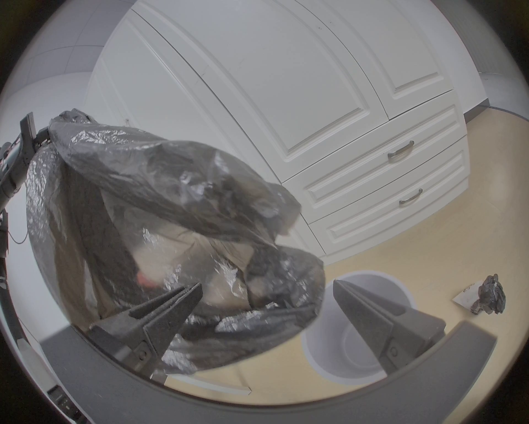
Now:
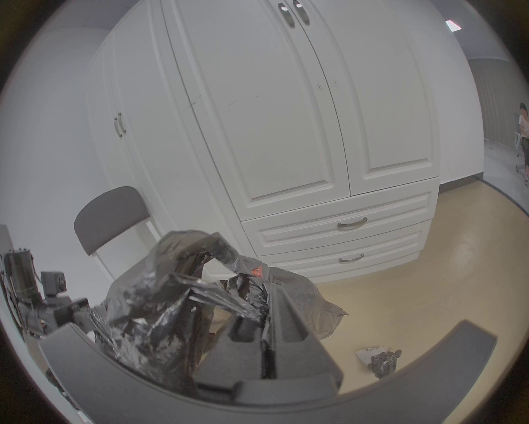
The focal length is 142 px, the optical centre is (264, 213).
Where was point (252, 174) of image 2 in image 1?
[281, 121]
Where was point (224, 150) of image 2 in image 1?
[244, 107]
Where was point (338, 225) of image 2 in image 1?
[388, 156]
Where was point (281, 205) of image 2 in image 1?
[322, 148]
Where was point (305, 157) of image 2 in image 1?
[331, 89]
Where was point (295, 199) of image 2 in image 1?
[336, 136]
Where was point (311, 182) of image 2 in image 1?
[346, 113]
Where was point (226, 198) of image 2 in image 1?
[258, 159]
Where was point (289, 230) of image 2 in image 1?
[339, 177]
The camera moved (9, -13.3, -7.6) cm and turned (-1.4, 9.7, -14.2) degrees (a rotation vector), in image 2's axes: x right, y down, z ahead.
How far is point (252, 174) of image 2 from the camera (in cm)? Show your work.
In image 1: (281, 121)
Lens distortion: too large to triangulate
Depth by eye ≈ 44.3 cm
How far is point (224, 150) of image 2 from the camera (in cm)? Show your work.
In image 1: (244, 107)
Lens distortion: too large to triangulate
Depth by eye ≈ 41.8 cm
